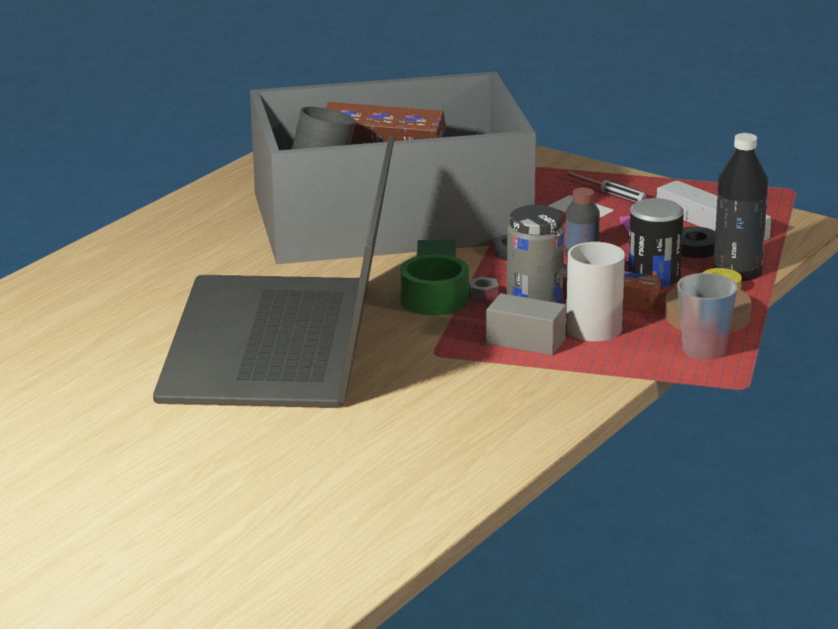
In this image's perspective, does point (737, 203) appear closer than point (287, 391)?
No

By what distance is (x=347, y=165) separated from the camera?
306.9 centimetres

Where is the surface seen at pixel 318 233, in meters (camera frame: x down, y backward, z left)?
(-0.115, -3.108, 0.144)

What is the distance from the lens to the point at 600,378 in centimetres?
279.9

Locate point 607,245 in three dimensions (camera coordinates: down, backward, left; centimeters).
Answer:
(-9.3, -290.3, -25.2)

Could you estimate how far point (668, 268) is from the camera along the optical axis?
301.5 centimetres

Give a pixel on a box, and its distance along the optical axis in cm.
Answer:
(525, 323), 285.1 cm

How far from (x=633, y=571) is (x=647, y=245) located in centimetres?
104.9

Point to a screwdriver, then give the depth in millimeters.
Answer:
(614, 188), 3313 millimeters

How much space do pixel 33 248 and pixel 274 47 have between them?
1477mm

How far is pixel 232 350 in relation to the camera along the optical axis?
112.36 inches

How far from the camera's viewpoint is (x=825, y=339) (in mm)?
4687

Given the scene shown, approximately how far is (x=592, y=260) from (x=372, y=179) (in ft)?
1.193

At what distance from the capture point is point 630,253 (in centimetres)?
303.1

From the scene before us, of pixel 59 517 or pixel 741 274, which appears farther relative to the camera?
pixel 741 274

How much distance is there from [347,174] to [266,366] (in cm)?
38.6

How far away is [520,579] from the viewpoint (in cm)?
386.7

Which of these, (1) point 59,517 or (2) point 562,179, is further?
(2) point 562,179

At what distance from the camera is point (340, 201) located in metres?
3.092
